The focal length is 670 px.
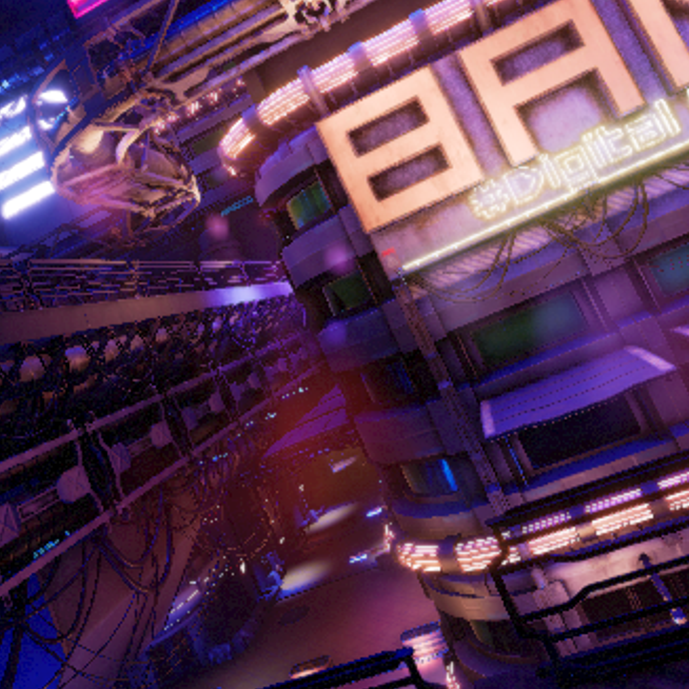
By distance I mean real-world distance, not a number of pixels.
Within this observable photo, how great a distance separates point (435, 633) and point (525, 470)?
1832cm

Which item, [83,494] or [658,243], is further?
[658,243]

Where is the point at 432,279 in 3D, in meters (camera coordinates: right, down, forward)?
(2.39, -1.95, 19.16)

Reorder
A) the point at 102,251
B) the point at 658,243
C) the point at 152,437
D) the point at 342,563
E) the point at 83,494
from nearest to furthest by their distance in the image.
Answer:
1. the point at 83,494
2. the point at 658,243
3. the point at 152,437
4. the point at 102,251
5. the point at 342,563

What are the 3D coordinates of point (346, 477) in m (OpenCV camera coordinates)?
(-0.21, 13.91, 77.72)

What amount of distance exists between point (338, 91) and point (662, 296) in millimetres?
10428

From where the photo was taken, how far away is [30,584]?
19.1 metres

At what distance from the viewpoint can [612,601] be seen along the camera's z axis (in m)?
20.5

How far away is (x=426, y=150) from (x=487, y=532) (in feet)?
34.2

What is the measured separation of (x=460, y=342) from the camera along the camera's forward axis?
19.7m

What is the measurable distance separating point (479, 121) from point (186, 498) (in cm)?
1922

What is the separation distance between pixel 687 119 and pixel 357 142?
8128mm

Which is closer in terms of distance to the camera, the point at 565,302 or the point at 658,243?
the point at 658,243

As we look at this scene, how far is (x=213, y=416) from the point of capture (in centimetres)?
2679

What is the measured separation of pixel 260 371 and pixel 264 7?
1973 centimetres

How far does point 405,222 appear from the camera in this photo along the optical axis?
18.3 meters

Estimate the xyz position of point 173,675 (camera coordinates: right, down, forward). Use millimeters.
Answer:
(-10642, 19642, 43646)

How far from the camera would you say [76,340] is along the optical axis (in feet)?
57.6

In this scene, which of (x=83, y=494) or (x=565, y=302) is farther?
(x=565, y=302)

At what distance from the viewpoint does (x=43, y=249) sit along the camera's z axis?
33.1 meters

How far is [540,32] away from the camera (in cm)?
1651

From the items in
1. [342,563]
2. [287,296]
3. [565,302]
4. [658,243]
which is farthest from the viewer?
[342,563]

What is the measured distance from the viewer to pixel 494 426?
1603 centimetres
